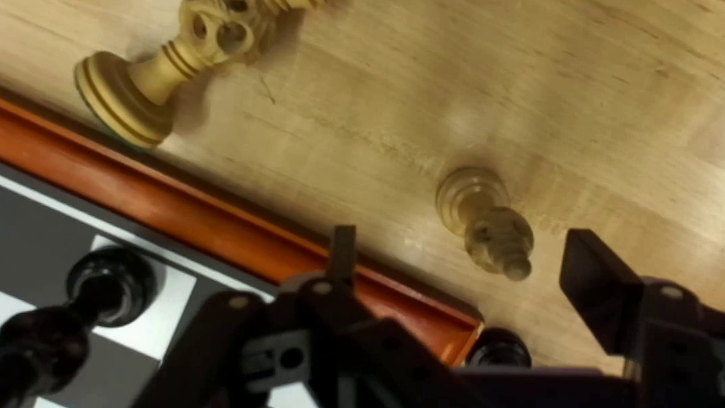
camera to the spot at pixel (274, 321) distance pls
(1) 4.5 inches
(2) 8.7 inches
(3) 17.0 inches
1
Which one is farther, camera-wise: the spot at pixel (157, 62) or the spot at pixel (133, 381)?
(1) the spot at pixel (157, 62)
(2) the spot at pixel (133, 381)
2
Estimate the real-world distance between the spot at pixel (133, 381) and the spot at pixel (168, 312).
(1) 4.3 inches
(2) 1.4 inches
(3) 2.5 inches
2
Now determine: the spot at pixel (357, 167) or the spot at pixel (245, 314), which is farther from the camera?
(1) the spot at pixel (357, 167)
(2) the spot at pixel (245, 314)
1
Report the depth value at the spot at pixel (693, 139).
(1) 7.6 inches
(2) 14.6 inches
1
What is the depth value of the spot at pixel (168, 312)?
(1) 4.4 inches
(2) 2.5 inches
(3) 1.4 inches
(4) 7.8 inches
4
